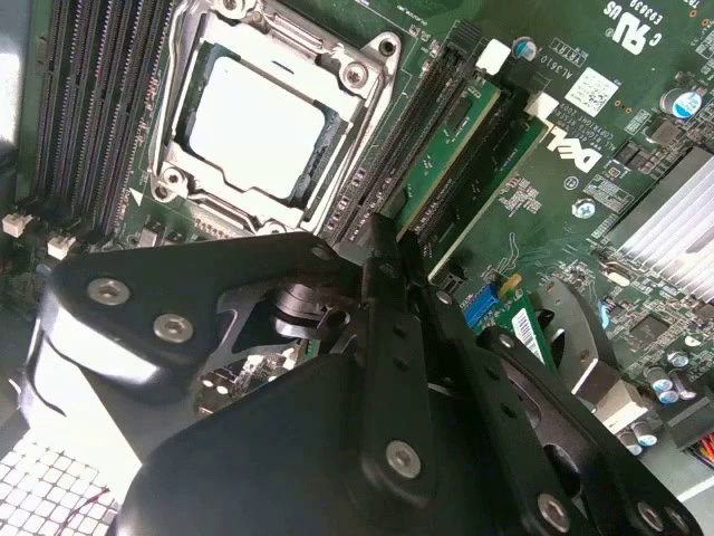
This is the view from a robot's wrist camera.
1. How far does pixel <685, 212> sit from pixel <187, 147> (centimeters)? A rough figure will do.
18 centimeters
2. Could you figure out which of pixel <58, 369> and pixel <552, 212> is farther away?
pixel <552, 212>
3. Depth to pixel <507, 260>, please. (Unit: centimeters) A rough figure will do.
18 centimeters
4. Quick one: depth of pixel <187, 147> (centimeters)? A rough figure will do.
17 centimeters
